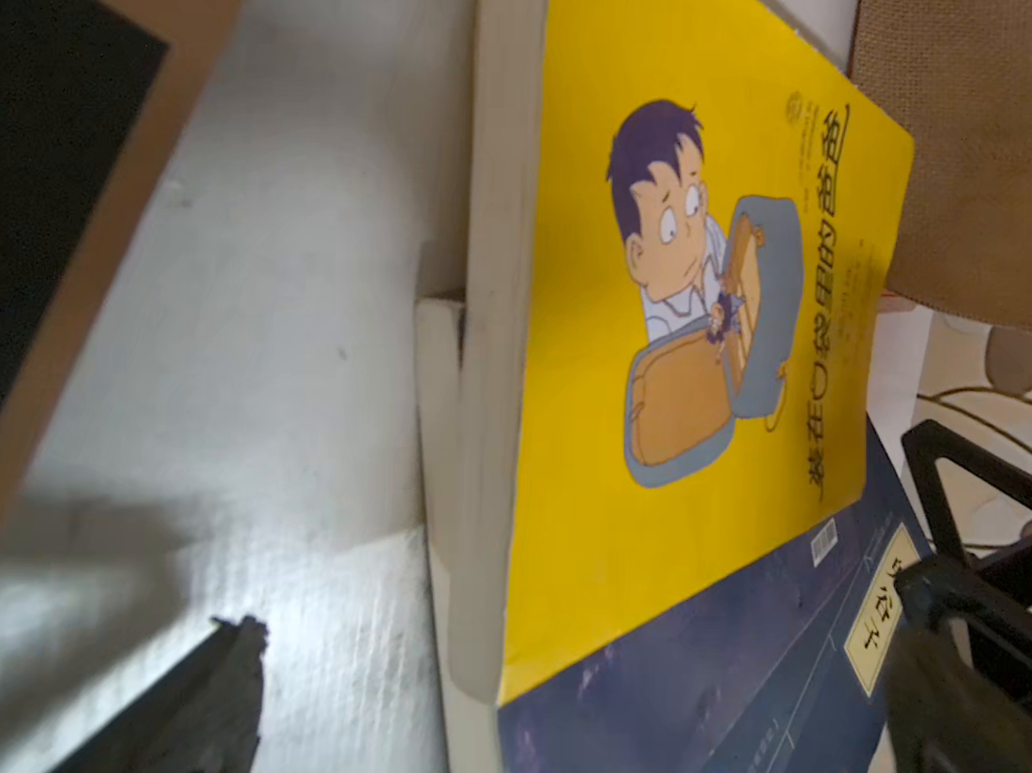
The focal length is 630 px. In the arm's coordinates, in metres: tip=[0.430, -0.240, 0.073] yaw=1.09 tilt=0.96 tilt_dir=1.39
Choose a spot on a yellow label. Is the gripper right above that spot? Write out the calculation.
Yellow label: pixel (868, 644)
Spot straight below the gripper: (446, 584)
Gap right in the picture ~ 0.250 m
Gap up in the picture ~ -0.166 m
Picture right, in the arm's axes = (cos(yaw), sin(yaw)) = (cos(1.09), sin(1.09)) = (0.462, 0.887)
Picture up, in the arm's axes = (-sin(yaw), cos(yaw)) = (-0.887, 0.462)
Move = gap right * picture right + gap up * picture up = 0.250 * (0.462, 0.887) + (-0.166) * (-0.887, 0.462) = (0.263, 0.145) m
Target = tip + move = (0.430, -0.240) + (0.263, 0.145) = (0.693, -0.095) m
Distance to move = sqrt(0.263**2 + 0.145**2) = 0.300 m
Lined up (within 0.02 m)? 0.300 >= 0.02, so no
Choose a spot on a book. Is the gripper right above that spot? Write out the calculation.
Book: pixel (692, 174)
Spot straight below the gripper: (446, 584)
Gap right in the picture ~ 0.074 m
Gap up in the picture ~ 0.065 m
Picture right, in the arm's axes = (cos(yaw), sin(yaw)) = (cos(1.09), sin(1.09)) = (0.462, 0.887)
Picture up, in the arm's axes = (-sin(yaw), cos(yaw)) = (-0.887, 0.462)
Move = gap right * picture right + gap up * picture up = 0.074 * (0.462, 0.887) + 0.065 * (-0.887, 0.462) = (-0.023, 0.096) m
Target = tip + move = (0.430, -0.240) + (-0.023, 0.096) = (0.407, -0.144) m
Distance to move = sqrt((-0.023)**2 + 0.096**2) = 0.099 m
Lined up (within 0.02 m)? 0.099 >= 0.02, so no
